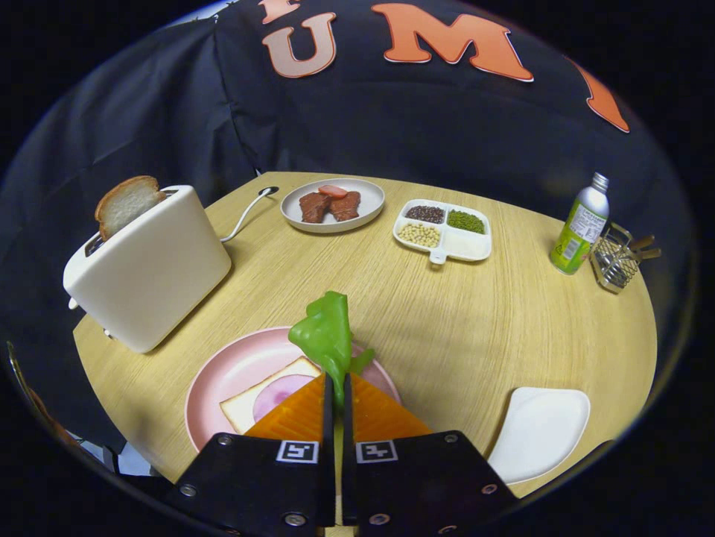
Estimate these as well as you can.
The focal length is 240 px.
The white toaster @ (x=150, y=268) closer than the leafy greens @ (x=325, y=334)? no
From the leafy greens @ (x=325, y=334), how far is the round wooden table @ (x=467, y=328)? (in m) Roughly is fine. 0.18 metres
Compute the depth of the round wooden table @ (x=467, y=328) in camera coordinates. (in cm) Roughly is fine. 25 centimetres
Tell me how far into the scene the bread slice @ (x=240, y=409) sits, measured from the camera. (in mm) 159 millimetres
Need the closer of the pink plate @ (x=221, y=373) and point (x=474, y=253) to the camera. the pink plate @ (x=221, y=373)
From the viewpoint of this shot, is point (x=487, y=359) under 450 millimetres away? yes
